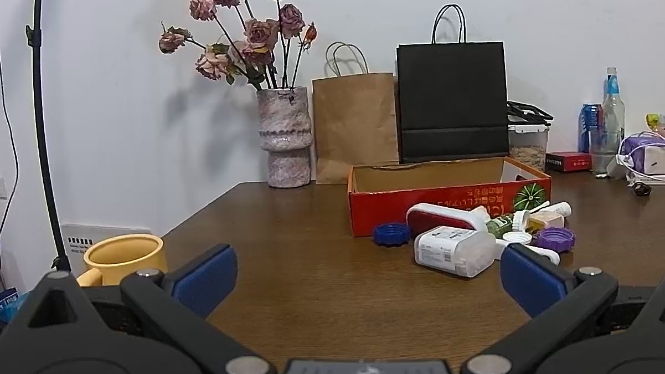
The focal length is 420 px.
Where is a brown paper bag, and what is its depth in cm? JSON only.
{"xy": [355, 109], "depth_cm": 100.3}
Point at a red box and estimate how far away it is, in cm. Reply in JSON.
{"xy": [382, 194], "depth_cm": 61.5}
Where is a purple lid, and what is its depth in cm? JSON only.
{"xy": [558, 239], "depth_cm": 49.6}
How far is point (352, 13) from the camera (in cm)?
102.9
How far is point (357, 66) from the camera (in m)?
1.043
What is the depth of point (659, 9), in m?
0.972
